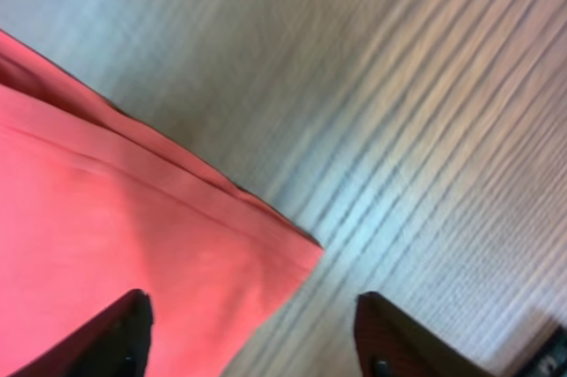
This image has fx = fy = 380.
For the fingers to line up with the red cloth at (56, 211), the hand should shift 3 in left.
